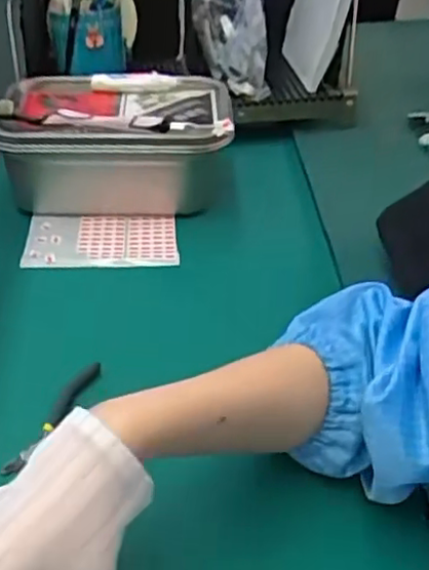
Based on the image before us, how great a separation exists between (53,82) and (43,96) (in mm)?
44

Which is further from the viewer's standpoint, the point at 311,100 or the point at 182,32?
the point at 182,32

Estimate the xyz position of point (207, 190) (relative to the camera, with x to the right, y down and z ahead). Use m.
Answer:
(-0.011, -0.091, 0.728)

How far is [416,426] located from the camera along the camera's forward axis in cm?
36.3

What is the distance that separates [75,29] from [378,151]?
389mm

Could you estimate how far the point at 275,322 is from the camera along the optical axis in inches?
32.68

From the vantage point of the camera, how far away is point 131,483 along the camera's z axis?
0.974ft

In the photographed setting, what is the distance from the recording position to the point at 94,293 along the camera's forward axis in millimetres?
799

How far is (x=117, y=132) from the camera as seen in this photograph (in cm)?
68.4

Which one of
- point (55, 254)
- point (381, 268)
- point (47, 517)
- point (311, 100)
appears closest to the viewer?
point (47, 517)

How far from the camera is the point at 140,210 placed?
0.73 metres

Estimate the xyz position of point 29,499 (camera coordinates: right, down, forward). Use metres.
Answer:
(-0.082, 0.094, 0.275)

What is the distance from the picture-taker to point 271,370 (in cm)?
39.7

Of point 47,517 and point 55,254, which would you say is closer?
point 47,517

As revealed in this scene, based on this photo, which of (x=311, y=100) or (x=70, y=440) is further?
(x=311, y=100)

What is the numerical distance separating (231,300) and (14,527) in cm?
55.2

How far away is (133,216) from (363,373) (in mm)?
391

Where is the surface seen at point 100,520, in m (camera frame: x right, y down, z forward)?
(-0.052, 0.108, 0.287)

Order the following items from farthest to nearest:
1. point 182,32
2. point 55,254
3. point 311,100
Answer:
point 182,32 > point 311,100 > point 55,254

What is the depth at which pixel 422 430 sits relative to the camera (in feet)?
1.19

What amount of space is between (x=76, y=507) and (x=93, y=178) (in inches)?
18.25

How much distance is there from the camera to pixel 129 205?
2.378 ft

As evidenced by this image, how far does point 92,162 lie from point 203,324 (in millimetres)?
244
